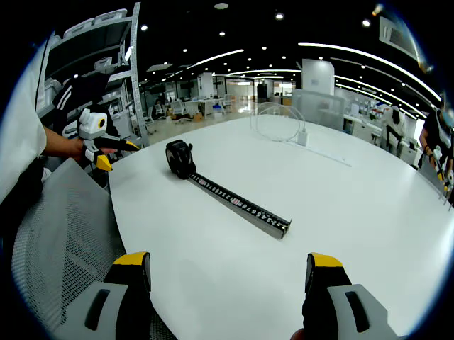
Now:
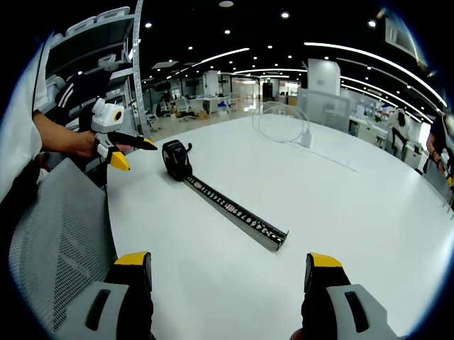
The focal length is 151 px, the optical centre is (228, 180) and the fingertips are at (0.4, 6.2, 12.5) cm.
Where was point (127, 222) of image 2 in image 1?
[132, 220]
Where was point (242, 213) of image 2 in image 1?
[248, 205]
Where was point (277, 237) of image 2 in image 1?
[281, 226]
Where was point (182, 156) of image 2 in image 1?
[187, 155]
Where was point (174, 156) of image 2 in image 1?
[178, 155]
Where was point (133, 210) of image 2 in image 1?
[137, 209]
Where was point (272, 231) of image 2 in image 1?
[277, 221]
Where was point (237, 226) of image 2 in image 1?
[243, 217]
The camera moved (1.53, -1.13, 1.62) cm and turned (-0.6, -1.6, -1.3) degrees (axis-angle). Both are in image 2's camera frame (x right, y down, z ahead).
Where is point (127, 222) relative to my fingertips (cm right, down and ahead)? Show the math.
Same point in image 1: (132, 220)
Lens distortion: too large to triangulate
Depth ≈ 23.1 cm
Right of the camera ≈ -19.3 cm
Down from the camera ≈ 7.9 cm
From the fingertips = (right, down, depth) − fingertips = (-19.3, 7.9, 23.1) − (0.4, 6.2, 12.5) = (-19.7, 1.7, 10.6) cm
Between the fingers? no
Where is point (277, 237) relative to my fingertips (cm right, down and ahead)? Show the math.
Same point in image 1: (281, 226)
Lens distortion: too large to triangulate
Depth ≈ 18.4 cm
Right of the camera ≈ 6.4 cm
Down from the camera ≈ 7.7 cm
From the fingertips = (right, down, depth) − fingertips = (6.4, 7.7, 18.4) − (0.4, 6.2, 12.5) = (6.0, 1.5, 5.9) cm
Between the fingers? no
